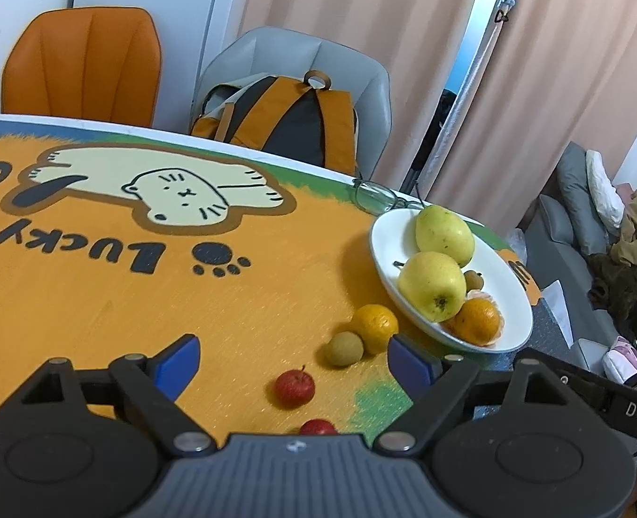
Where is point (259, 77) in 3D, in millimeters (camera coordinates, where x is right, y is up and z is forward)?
(-132, 424, 728)

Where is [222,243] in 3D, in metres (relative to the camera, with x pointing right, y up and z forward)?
(-0.091, 0.015, 0.322)

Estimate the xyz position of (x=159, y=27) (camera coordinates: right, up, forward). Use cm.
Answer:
(-45.9, 68.8, 78.5)

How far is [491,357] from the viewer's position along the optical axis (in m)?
0.322

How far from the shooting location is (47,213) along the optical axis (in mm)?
269

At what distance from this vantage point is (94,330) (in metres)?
0.209

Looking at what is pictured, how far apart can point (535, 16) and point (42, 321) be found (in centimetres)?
192.8

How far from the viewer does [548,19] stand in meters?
1.093

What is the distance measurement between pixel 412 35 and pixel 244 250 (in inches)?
55.41

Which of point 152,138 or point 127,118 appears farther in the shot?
point 127,118

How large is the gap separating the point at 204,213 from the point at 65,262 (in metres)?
0.153

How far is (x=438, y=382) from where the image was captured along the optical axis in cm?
8.5

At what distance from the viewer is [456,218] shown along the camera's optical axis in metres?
0.371

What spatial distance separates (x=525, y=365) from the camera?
8.8 centimetres

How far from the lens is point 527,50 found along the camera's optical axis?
1.213 meters

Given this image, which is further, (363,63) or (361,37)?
(361,37)

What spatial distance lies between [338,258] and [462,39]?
1469 mm

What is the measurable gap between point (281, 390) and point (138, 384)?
152 mm

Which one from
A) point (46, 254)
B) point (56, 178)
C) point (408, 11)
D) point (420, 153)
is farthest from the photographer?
point (420, 153)

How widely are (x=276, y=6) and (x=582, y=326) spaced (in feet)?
6.411

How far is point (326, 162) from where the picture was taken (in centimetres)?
68.7

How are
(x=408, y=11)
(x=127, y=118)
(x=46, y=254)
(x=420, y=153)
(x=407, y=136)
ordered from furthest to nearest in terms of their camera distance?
(x=420, y=153) → (x=407, y=136) → (x=408, y=11) → (x=127, y=118) → (x=46, y=254)
